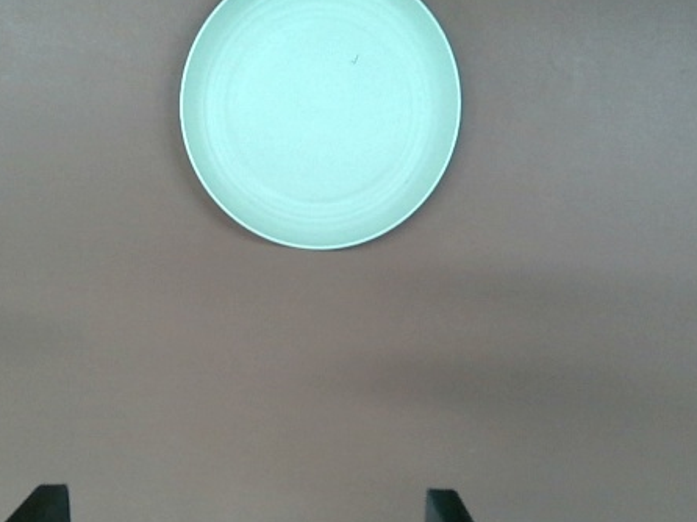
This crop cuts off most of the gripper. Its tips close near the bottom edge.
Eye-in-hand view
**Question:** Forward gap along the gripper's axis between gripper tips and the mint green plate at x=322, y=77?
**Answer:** Approximately 14.1 inches.

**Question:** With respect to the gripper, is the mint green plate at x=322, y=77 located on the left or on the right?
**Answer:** The answer is right.

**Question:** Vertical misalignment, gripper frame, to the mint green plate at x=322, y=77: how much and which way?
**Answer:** Roughly 7.4 inches up.

